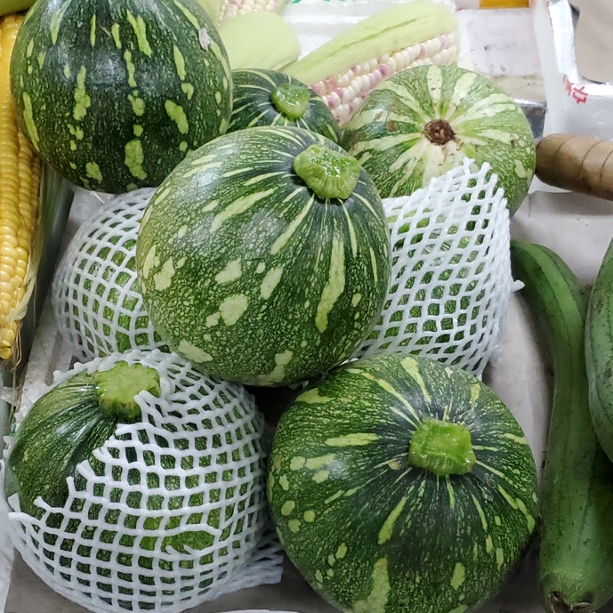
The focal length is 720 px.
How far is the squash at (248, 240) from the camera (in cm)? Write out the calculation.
Edge pixels: (263, 126), (263, 387)
Actual span: about 15.2 cm
Span in pixels = 387 - 126 = 261 px
Depth = focal length * actual span / span in pixels = 720 * 15.2 / 261 = 41.9 cm
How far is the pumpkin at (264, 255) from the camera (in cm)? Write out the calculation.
Edge pixels: (262, 126), (262, 386)
Actual span: about 15.2 cm
Span in pixels = 386 - 126 = 260 px
Depth = focal length * actual span / span in pixels = 720 * 15.2 / 260 = 42.1 cm
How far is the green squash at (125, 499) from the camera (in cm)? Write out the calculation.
Edge pixels: (0, 489), (264, 489)
Actual span: about 16.1 cm
Span in pixels = 264 - 0 = 264 px
Depth = focal length * actual span / span in pixels = 720 * 16.1 / 264 = 43.9 cm
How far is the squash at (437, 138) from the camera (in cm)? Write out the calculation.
Edge pixels: (340, 141), (535, 141)
Actual span: about 15.7 cm
Span in pixels = 535 - 340 = 195 px
Depth = focal length * actual span / span in pixels = 720 * 15.7 / 195 = 58.0 cm
